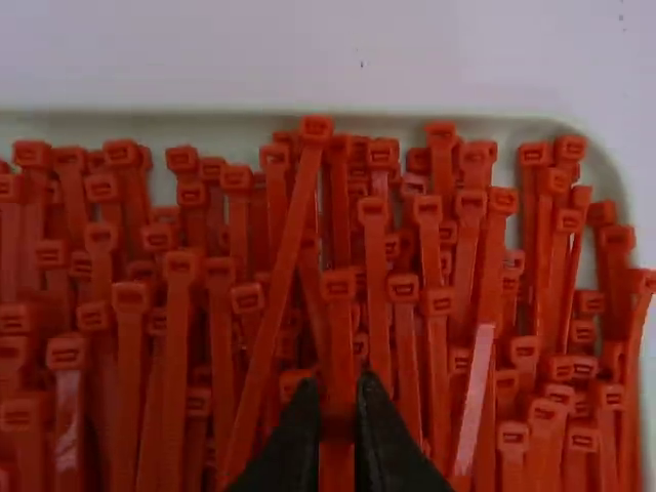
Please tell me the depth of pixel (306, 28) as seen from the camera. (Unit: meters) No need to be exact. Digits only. 0.15
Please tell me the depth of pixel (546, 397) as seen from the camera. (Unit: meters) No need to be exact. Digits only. 0.12
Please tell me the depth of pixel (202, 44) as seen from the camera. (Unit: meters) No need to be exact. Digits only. 0.14
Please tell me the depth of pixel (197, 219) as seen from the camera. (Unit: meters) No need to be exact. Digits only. 0.13
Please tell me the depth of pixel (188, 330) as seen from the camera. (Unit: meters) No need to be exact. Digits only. 0.11
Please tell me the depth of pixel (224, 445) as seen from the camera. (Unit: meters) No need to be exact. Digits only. 0.11
